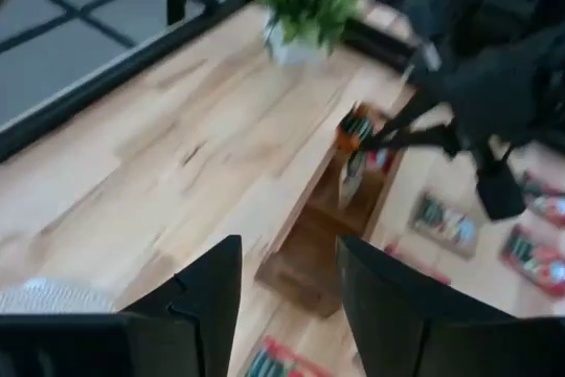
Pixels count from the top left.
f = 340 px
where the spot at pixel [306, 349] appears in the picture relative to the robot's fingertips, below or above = below
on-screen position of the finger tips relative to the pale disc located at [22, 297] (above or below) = above
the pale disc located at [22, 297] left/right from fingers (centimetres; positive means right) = -21
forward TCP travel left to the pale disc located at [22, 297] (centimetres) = 14
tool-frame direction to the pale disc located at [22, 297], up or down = down
